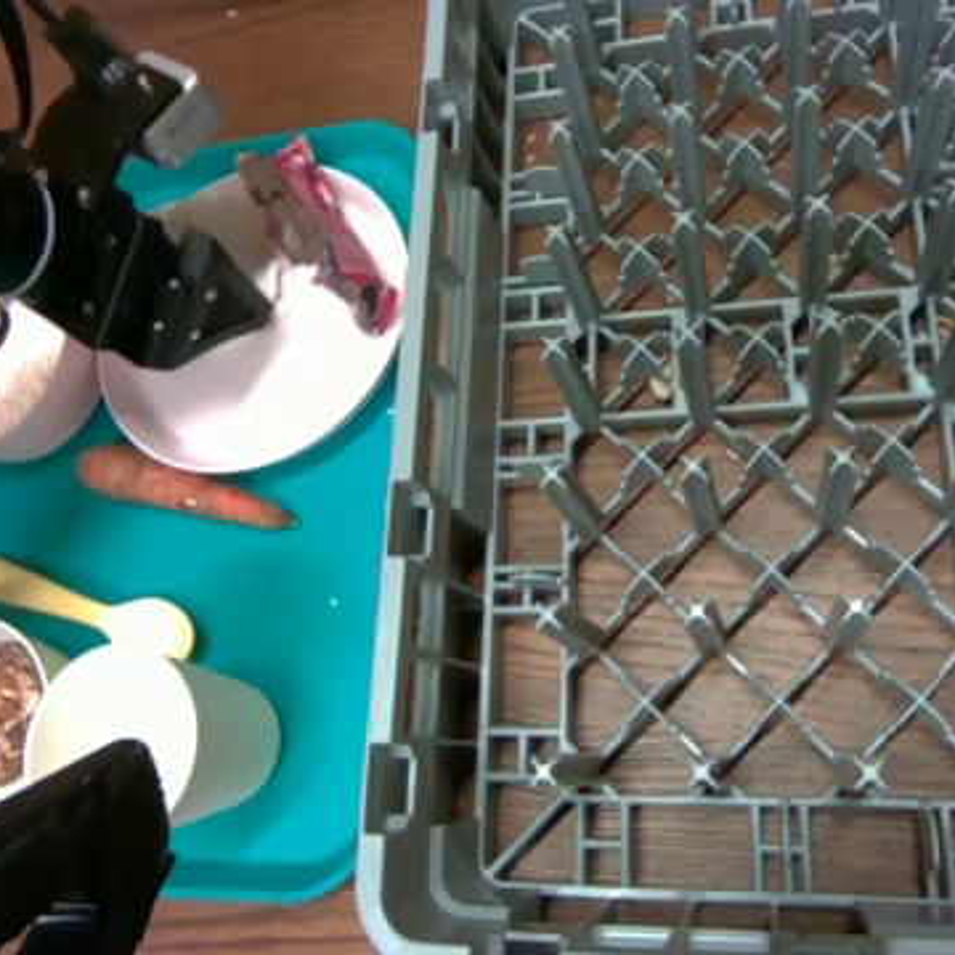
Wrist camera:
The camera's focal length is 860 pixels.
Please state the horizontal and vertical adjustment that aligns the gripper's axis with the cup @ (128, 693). 7.0 in to the left / 6.0 in down
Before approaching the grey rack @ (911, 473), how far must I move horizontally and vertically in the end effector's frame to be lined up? 5.6 in to the right / 3.2 in down
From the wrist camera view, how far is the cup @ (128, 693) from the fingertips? 12.2 in
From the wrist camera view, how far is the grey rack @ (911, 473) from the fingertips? 12.1 in
